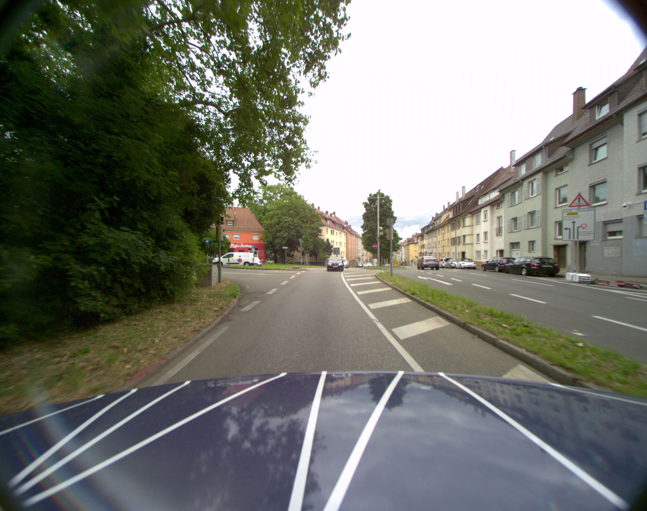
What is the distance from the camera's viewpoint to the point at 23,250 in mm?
3686

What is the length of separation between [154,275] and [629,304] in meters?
14.1

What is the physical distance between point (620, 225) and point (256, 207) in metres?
55.9

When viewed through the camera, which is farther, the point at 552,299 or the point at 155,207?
the point at 552,299

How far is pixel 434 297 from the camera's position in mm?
8389

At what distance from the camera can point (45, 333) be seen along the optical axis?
3.73m

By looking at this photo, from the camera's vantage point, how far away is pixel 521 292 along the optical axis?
1005 cm

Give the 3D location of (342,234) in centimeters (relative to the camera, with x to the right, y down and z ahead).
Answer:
(527, -723, 6892)

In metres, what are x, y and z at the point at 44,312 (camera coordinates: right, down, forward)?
(-5.47, 1.07, 4.43)

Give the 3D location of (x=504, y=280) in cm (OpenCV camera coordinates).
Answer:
(1189, 149, 1499)

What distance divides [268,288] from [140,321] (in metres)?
6.88

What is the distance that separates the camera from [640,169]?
41.3 feet

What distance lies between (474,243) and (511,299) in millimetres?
34310

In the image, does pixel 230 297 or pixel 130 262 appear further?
pixel 230 297

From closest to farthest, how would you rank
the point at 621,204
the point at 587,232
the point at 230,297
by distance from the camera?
the point at 230,297 < the point at 587,232 < the point at 621,204

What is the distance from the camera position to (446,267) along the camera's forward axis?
125ft

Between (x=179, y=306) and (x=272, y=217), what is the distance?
37.6 metres

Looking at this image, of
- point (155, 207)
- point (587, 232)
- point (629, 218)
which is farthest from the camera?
point (629, 218)

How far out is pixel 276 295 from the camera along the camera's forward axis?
9757mm

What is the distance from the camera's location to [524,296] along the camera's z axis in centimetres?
915

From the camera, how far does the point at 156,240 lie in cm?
593

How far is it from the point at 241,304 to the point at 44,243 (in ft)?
16.9

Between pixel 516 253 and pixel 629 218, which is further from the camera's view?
pixel 516 253
